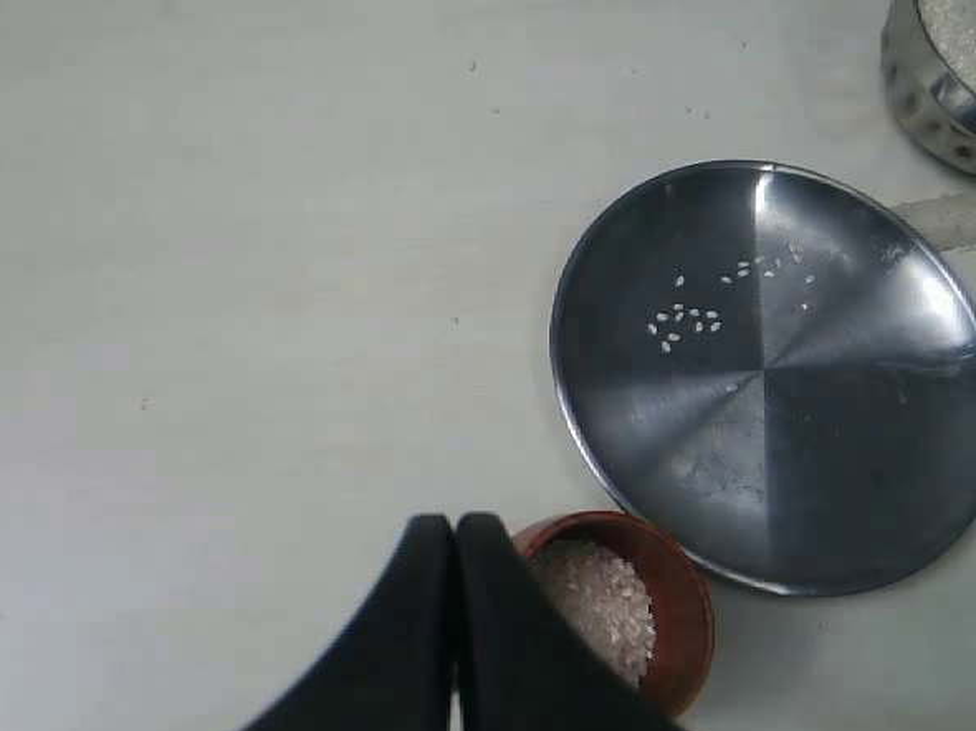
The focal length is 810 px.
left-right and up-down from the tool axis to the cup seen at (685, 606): right 0.080 metres; down 0.104 metres
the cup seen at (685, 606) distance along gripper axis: 0.131 metres
